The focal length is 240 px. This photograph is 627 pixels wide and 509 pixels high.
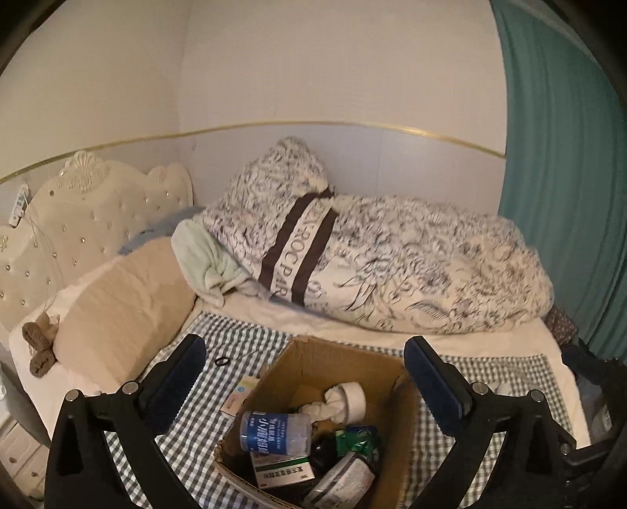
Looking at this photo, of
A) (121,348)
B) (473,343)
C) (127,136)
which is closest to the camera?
(121,348)

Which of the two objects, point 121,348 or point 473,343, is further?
point 473,343

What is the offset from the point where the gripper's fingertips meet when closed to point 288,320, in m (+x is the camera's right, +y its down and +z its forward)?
(-0.045, 0.113, 0.553)

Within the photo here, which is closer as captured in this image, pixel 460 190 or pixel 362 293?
pixel 362 293

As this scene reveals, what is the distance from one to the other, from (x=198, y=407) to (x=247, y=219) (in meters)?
0.565

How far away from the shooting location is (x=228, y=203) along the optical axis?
1.047 meters

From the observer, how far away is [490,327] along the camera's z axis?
0.558 meters

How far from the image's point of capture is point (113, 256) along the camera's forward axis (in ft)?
3.210

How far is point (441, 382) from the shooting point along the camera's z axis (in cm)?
7.4

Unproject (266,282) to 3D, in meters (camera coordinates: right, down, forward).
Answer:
(-0.099, 0.036, 0.639)

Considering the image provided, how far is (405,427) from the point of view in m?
0.279

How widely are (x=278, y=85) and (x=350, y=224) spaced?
1.027 m

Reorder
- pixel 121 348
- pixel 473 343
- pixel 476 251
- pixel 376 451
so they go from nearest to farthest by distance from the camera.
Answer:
pixel 376 451, pixel 121 348, pixel 473 343, pixel 476 251

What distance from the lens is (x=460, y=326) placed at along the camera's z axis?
0.559 m

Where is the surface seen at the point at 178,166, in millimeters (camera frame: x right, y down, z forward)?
(-873, -712, 1406)

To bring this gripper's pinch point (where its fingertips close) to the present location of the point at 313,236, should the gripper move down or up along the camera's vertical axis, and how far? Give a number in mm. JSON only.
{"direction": "up", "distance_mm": 118}

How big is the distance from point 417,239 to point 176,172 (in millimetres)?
1507

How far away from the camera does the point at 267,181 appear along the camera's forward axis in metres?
0.829

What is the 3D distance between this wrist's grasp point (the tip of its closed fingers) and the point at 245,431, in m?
0.214

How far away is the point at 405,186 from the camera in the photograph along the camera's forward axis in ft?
3.744

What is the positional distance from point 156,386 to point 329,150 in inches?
51.79

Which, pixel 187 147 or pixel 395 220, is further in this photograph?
pixel 187 147

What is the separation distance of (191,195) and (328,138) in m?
1.034

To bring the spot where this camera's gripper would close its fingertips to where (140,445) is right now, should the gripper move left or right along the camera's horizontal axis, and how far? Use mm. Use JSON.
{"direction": "left", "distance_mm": 45}

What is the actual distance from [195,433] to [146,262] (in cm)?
54.2

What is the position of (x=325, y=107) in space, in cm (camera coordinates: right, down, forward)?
(11.3, -86.4, 108.0)

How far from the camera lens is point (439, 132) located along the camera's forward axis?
947mm
